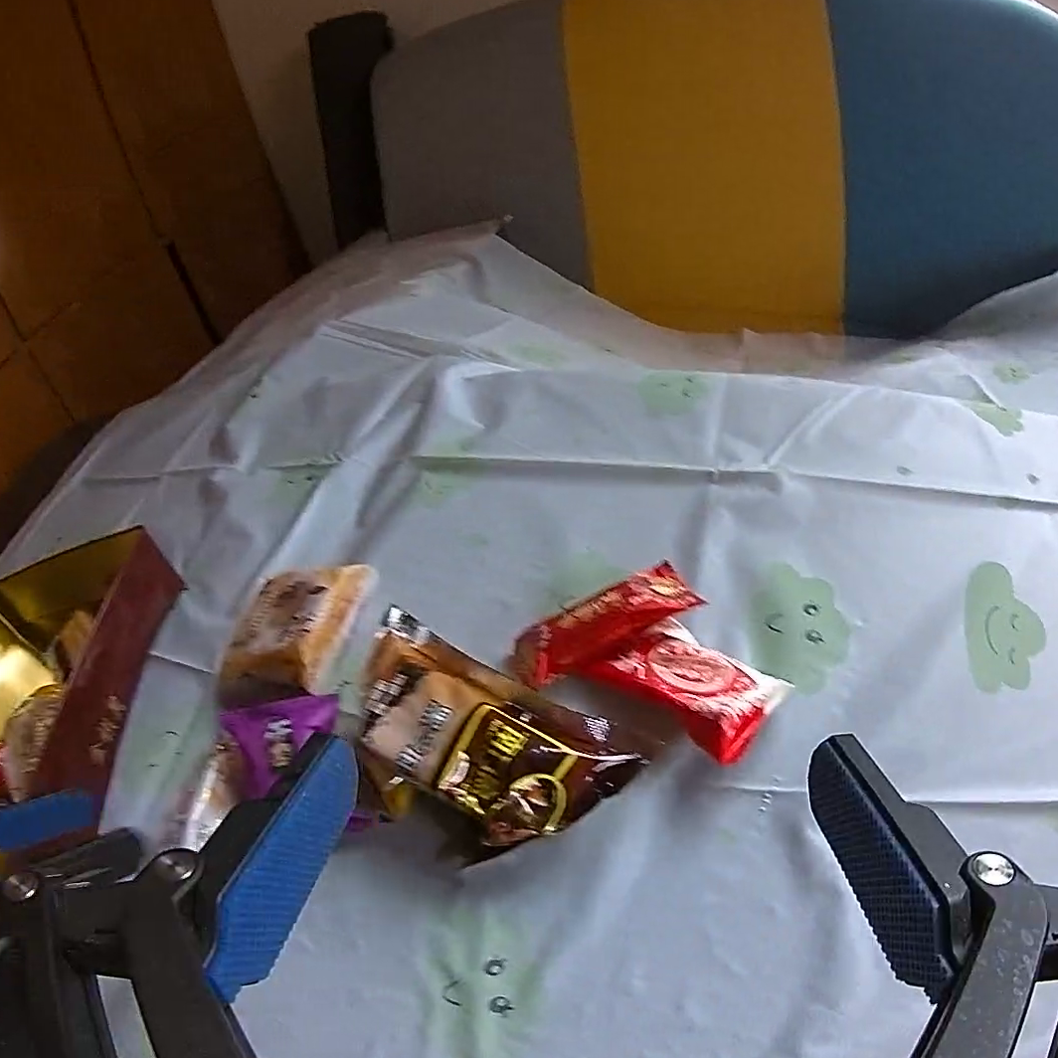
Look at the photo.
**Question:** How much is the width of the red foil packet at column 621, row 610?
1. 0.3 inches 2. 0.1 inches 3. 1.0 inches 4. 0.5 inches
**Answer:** 3. 1.0 inches

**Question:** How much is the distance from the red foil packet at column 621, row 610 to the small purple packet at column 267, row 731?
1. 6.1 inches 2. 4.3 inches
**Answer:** 1. 6.1 inches

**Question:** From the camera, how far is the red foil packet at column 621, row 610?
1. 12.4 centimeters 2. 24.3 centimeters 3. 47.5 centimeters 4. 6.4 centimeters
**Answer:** 2. 24.3 centimeters

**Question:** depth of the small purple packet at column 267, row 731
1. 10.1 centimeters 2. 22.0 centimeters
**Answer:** 2. 22.0 centimeters

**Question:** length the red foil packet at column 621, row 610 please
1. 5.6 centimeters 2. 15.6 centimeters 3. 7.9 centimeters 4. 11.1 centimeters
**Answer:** 3. 7.9 centimeters

